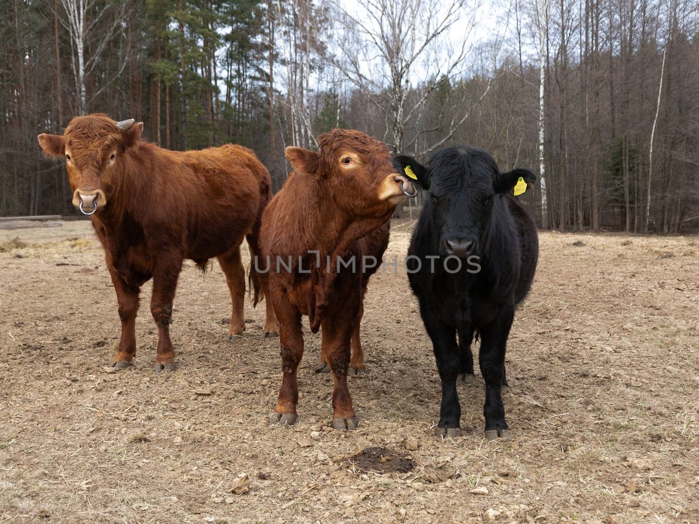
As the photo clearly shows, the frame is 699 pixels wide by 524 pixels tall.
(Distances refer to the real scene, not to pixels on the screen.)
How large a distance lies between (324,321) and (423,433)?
103cm

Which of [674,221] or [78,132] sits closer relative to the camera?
[78,132]

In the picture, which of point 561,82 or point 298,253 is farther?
point 561,82

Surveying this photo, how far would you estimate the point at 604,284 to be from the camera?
819 centimetres

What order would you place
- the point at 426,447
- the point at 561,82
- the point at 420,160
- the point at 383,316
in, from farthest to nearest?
the point at 561,82, the point at 420,160, the point at 383,316, the point at 426,447

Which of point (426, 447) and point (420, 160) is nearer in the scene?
point (426, 447)

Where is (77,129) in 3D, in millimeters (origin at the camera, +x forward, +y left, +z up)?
(4327, 2161, 1055)

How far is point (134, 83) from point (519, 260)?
2854cm

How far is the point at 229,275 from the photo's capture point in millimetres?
6308

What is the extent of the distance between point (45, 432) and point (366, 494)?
2.19m

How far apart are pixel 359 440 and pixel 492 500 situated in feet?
3.37

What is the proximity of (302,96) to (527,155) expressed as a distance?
11592 millimetres

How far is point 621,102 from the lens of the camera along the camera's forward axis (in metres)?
22.9

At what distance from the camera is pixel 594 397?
4.24 m

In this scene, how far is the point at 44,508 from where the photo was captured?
104 inches

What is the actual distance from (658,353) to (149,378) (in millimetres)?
4749

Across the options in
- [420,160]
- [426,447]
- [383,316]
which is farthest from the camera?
[420,160]

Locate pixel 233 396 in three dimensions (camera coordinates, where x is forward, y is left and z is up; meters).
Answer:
(4.28, 0.92, -1.06)

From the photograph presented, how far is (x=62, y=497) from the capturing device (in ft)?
8.98

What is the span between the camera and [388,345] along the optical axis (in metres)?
5.83

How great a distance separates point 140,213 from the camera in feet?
15.5

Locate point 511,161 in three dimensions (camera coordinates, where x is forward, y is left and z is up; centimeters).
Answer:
(2303, -701, 437)

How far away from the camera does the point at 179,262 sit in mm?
4949
